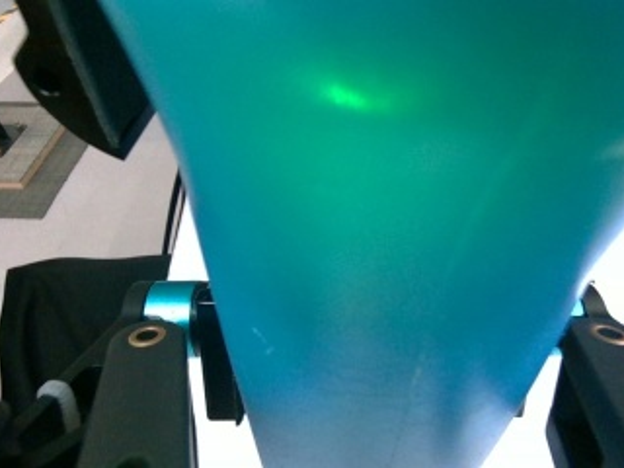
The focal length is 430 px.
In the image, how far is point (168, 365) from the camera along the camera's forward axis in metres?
0.064

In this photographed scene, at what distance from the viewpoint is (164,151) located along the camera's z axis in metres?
1.539

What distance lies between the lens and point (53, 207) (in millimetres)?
1332

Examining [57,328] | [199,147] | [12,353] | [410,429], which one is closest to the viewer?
[199,147]

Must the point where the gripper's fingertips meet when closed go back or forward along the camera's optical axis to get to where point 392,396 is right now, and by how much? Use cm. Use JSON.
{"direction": "back", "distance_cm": 4.6}

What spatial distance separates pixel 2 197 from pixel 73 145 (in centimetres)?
31.4

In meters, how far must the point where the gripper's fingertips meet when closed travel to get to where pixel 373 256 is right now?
0.063

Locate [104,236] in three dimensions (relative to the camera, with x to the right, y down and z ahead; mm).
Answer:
(-615, 9, 1242)

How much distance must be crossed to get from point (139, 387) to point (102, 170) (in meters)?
1.588

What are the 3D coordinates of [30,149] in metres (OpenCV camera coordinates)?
(-1.025, -0.309, 1.516)

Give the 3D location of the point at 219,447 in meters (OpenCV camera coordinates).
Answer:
(-0.042, 0.098, 0.193)

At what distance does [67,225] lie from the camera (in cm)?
127.8

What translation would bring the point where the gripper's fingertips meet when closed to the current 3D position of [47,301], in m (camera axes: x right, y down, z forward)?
(-0.231, 0.051, 0.241)

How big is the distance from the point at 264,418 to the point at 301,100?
64mm

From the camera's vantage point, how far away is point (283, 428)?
0.080 metres

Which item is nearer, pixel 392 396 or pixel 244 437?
pixel 392 396

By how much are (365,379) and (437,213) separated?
0.031 m

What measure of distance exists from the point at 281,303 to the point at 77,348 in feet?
1.117

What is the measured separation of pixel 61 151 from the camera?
153.1 centimetres

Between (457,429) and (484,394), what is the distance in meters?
0.010

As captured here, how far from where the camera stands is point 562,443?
7.1cm

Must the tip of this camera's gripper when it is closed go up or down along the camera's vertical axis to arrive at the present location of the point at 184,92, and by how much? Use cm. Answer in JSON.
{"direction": "up", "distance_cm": 2.1}

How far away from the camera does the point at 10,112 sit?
168.7 centimetres

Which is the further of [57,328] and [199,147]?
[57,328]

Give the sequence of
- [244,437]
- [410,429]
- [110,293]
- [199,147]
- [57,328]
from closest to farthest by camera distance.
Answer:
[199,147]
[410,429]
[244,437]
[57,328]
[110,293]

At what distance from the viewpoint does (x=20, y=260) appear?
118.1cm

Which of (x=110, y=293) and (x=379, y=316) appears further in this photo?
(x=110, y=293)
